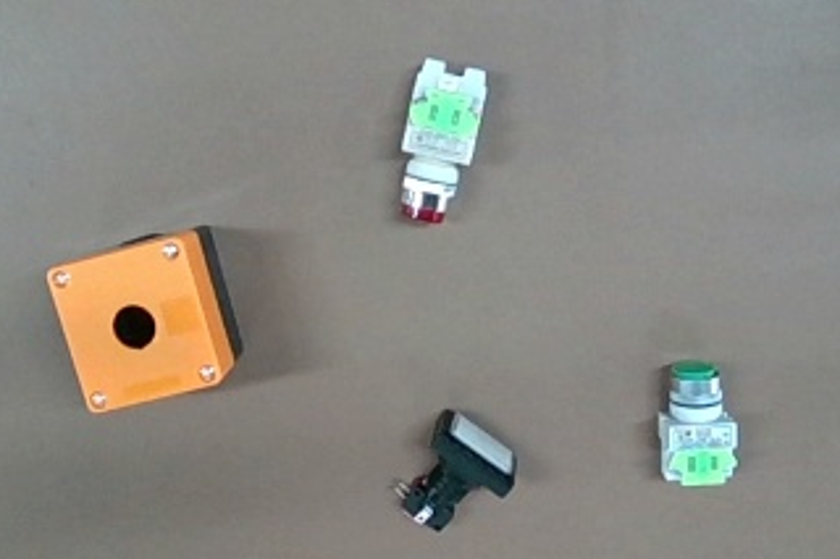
Operator: Not the length, the width: how wide is the orange box?
A: 3.9 cm
B: 8.0 cm
C: 1.9 cm
D: 16.6 cm
Robot: B
Operator: What's the distance to the orange box from the camera position?
A: 51.7 cm
B: 23.9 cm
Robot: A
